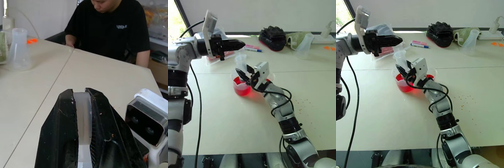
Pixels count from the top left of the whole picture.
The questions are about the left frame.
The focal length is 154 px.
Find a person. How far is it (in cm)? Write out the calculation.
Pixel: (107, 22)
Endpoints: (74, 10), (147, 30)
Span in pixels = √((147 − 74)² + (30 − 10)²) = 76 px
Real span ≈ 48.4 cm
Distance = focal length × real span / span in pixels = 154 × 48.4 / 76 = 98.1 cm
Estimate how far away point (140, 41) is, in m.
0.94
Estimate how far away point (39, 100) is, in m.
0.43
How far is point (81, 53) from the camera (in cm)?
77.0
